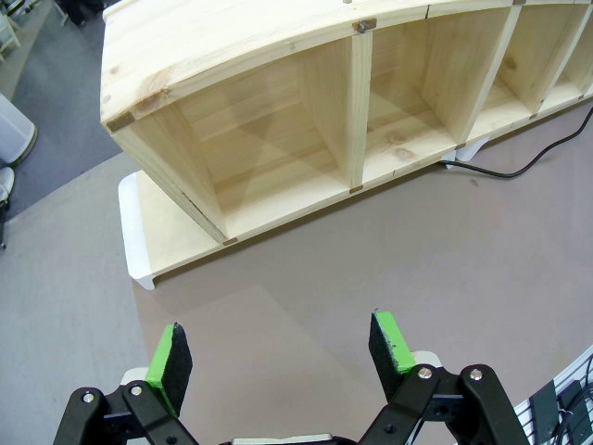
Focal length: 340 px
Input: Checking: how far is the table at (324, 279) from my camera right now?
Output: Somewhere near 0.495 m.
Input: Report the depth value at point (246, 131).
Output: That's 0.541 m.
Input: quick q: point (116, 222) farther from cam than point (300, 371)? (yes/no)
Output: yes
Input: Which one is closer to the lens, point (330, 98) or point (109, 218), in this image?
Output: It looks like point (330, 98) is nearer.
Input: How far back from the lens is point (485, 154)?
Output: Roughly 0.526 m.
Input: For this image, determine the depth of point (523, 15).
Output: Roughly 0.368 m.
